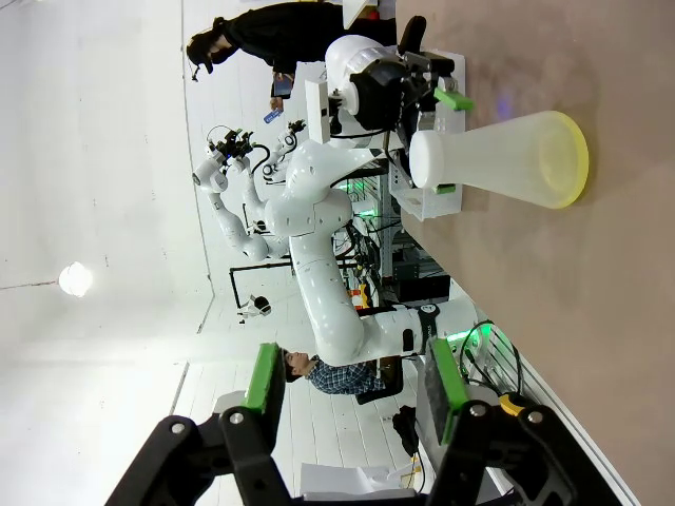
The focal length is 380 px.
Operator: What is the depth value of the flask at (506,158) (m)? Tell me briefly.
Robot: Its depth is about 0.31 metres.
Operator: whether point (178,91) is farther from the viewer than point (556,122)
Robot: Yes
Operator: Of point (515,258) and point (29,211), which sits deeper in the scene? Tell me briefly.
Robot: That would be point (29,211).
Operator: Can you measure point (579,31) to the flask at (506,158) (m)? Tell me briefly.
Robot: Straight line: 0.17 metres.
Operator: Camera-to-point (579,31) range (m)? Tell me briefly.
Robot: I'd estimate 0.28 metres.
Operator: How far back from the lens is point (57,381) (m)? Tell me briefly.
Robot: Maybe 3.25 metres.
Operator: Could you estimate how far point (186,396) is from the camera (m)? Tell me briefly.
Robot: Point (186,396) sits about 3.30 metres away.
